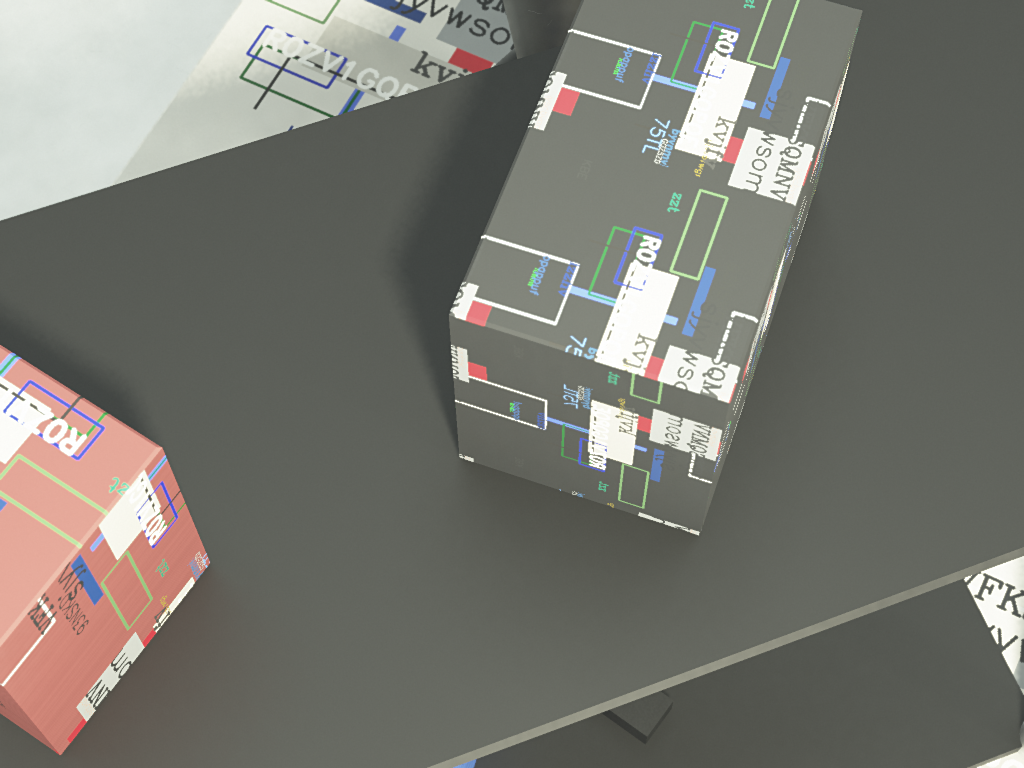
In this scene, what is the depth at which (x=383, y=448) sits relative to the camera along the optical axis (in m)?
0.501

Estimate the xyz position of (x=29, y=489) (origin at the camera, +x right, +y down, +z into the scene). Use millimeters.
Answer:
(-107, 23, 417)

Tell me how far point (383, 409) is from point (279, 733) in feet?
0.302

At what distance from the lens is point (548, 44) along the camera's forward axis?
668 mm

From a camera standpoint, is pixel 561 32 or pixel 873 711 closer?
pixel 561 32

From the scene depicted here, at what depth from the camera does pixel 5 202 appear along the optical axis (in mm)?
1919

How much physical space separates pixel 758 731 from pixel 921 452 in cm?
28.8

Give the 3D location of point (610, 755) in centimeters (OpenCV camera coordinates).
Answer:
(4.0, 14.9, 75.6)

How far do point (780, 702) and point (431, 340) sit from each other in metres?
0.316

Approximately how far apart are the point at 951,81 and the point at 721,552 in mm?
165

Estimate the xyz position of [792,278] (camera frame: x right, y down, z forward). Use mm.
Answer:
(78, -29, 524)

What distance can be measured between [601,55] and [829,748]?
0.389 meters

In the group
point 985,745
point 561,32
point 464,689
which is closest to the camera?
point 464,689

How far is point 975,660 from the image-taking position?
2.535 ft

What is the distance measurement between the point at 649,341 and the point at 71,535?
13.5 centimetres

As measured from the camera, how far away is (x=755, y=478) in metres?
0.497

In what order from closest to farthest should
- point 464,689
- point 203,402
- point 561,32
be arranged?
point 464,689 → point 203,402 → point 561,32

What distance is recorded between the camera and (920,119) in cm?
54.7

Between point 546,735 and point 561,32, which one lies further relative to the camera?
point 546,735

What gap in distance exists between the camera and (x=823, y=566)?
486 mm

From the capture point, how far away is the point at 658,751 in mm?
757

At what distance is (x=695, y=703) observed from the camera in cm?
76.5
